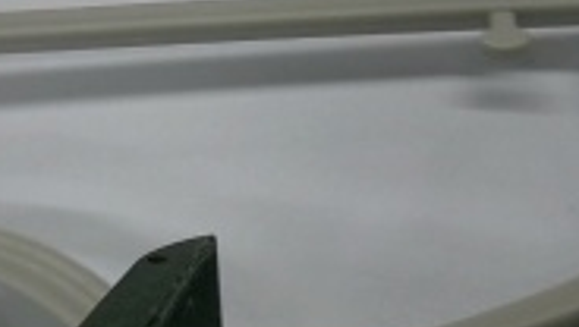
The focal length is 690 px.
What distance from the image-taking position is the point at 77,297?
112 millimetres

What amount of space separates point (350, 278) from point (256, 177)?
31 mm

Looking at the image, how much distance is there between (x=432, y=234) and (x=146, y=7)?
0.086 metres

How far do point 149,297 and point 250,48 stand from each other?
0.312 feet

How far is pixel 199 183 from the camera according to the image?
14.7cm

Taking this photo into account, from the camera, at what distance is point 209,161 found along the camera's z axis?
15.0cm

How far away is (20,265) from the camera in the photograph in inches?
4.79

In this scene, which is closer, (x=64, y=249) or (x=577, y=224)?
(x=577, y=224)

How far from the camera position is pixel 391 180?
0.451ft

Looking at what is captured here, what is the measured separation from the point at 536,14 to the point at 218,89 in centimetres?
7.1

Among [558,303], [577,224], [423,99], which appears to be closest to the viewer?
[558,303]

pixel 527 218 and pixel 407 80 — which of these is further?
pixel 407 80

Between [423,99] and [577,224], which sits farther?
[423,99]

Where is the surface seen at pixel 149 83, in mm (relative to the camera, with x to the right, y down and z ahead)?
(-32, -18, 165)

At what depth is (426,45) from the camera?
0.153 meters

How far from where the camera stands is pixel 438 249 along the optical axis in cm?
12.7

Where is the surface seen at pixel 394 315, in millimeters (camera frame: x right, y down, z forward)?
(19, 28, 122)

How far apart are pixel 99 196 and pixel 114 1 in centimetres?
5.6

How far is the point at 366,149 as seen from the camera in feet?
0.468

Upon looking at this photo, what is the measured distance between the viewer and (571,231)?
123 millimetres

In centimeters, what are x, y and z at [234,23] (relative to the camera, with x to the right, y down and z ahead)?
(-1.2, -3.1, 15.8)

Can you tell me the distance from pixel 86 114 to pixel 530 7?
0.331 feet

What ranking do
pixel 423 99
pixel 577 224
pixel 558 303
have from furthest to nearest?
pixel 423 99 → pixel 577 224 → pixel 558 303
